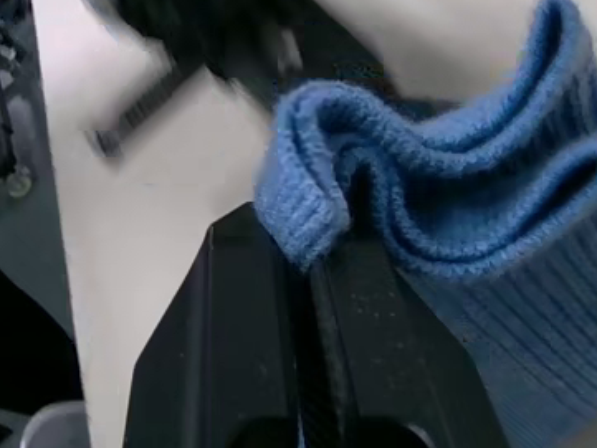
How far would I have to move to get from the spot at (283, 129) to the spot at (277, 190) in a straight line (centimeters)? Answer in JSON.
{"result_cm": 0.8}

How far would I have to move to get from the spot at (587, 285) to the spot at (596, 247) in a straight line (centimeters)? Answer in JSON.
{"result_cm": 0.9}

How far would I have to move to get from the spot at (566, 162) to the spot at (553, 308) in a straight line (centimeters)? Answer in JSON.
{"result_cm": 2.6}

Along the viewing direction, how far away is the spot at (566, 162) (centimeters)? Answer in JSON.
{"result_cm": 9.4}

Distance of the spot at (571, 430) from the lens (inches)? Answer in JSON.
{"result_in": 5.6}

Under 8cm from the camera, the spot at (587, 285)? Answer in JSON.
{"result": false}

